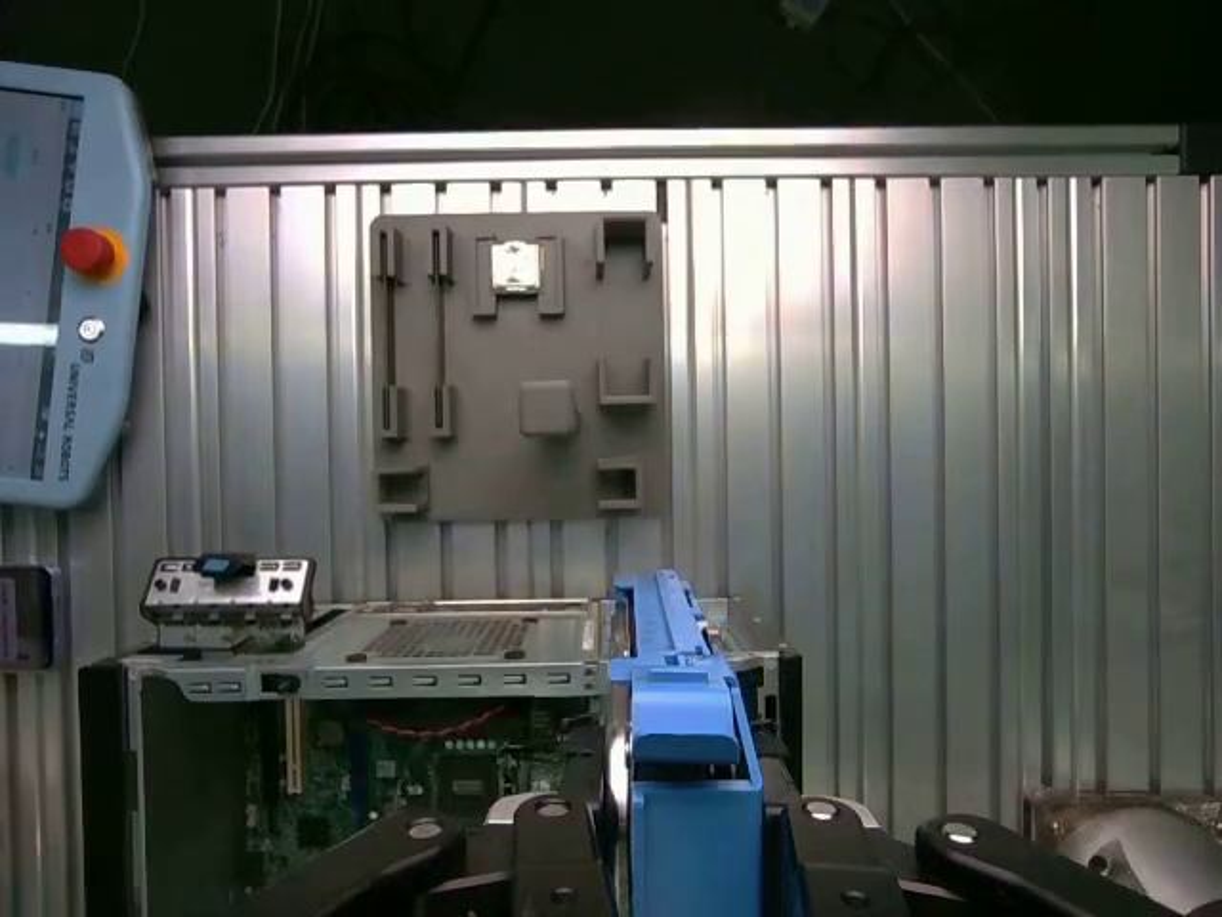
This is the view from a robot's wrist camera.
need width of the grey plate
Something like 206 mm.

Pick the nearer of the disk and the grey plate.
The disk is the nearer one.

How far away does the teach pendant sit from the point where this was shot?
Depth: 505 mm.

